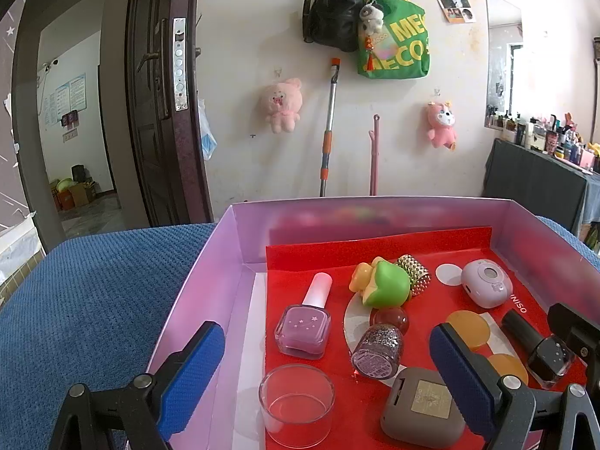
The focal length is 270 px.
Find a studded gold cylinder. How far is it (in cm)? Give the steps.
Position in the image: (414, 273)
Endpoints: (405, 254), (423, 292)
Apparent span = √((423 − 405)² + (292 − 254)²) = 42 px
Physical span ≈ 3.7 cm
Depth = focal length × physical span / apparent span = 270 × 3.7 / 42 = 23.8 cm
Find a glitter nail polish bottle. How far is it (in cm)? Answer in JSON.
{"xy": [378, 349], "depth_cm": 15.0}
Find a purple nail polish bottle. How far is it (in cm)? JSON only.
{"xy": [304, 330], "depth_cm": 17.5}
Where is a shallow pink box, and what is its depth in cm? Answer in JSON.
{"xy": [241, 243], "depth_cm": 25.5}
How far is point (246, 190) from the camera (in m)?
1.252
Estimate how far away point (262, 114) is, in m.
1.060
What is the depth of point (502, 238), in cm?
26.7
